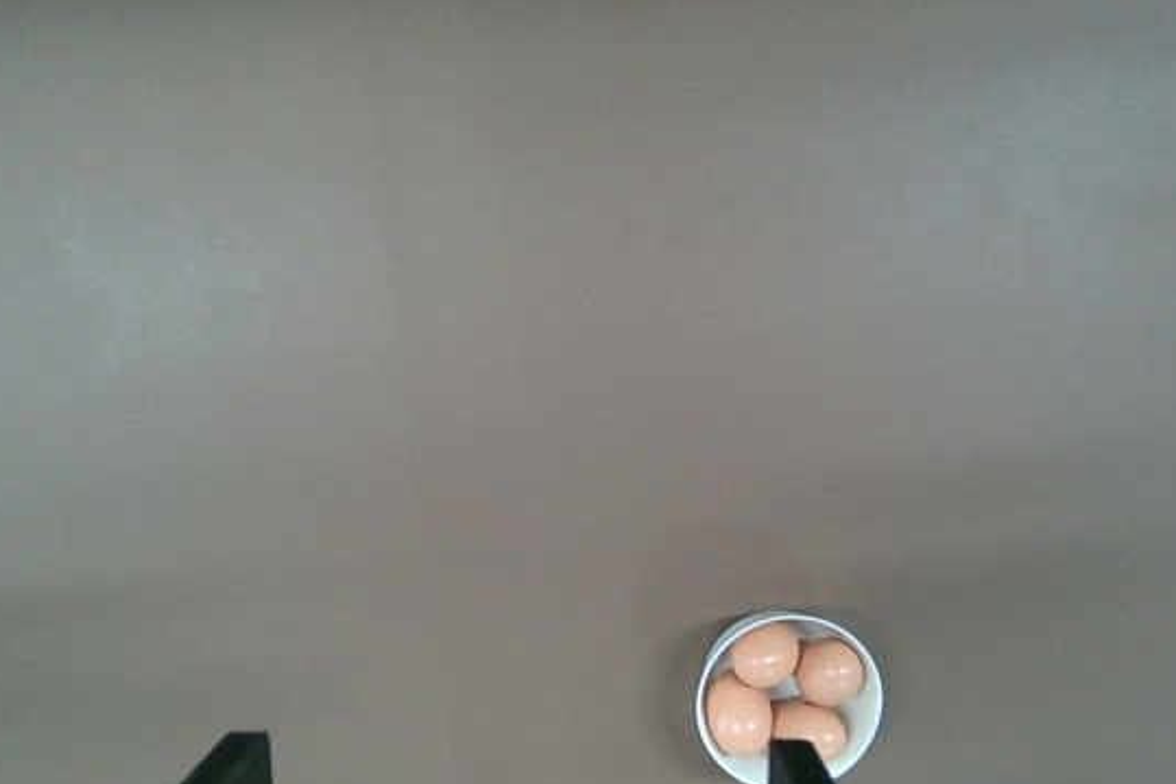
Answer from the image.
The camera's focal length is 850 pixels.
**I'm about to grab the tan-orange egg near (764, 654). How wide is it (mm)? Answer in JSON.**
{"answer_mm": 45}

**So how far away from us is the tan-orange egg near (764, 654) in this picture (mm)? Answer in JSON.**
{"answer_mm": 528}

